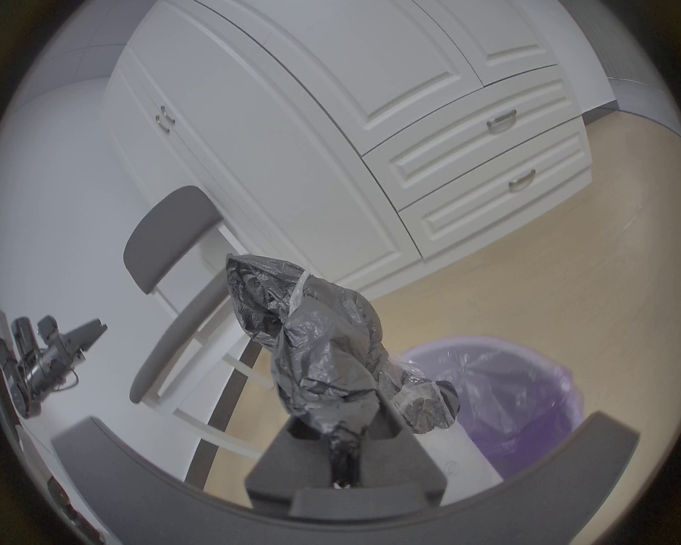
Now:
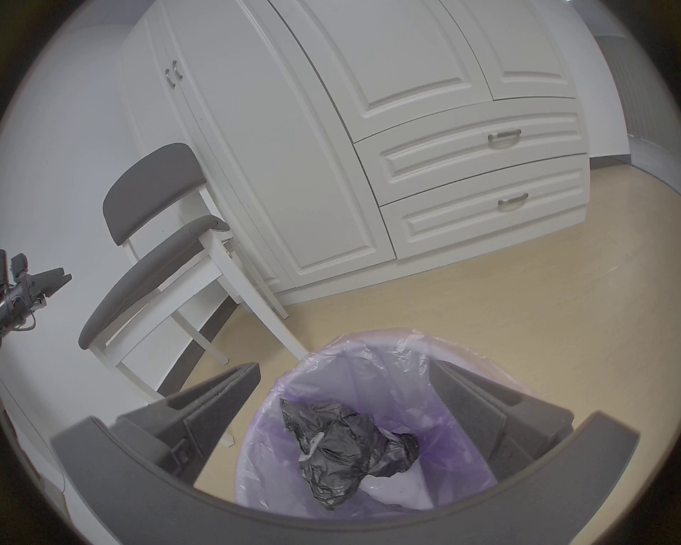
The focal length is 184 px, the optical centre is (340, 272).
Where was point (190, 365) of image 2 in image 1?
[236, 395]
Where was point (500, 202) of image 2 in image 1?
[510, 184]
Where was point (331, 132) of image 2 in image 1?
[338, 150]
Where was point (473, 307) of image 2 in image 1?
[505, 292]
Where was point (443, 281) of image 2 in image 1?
[471, 271]
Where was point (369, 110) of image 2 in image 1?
[369, 121]
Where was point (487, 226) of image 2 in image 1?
[502, 210]
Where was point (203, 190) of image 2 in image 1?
[222, 226]
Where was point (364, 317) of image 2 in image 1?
[401, 320]
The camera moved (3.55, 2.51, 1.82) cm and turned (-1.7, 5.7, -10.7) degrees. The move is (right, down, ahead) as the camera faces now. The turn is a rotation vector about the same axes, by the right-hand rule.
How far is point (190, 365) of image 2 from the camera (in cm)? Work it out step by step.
Match in image 1: (236, 395)
Lens distortion: too large to triangulate
Estimated depth ≈ 69.0 cm
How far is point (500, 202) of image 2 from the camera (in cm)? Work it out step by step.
Match in image 1: (510, 184)
Lens distortion: too large to triangulate
Estimated depth ≈ 40.7 cm
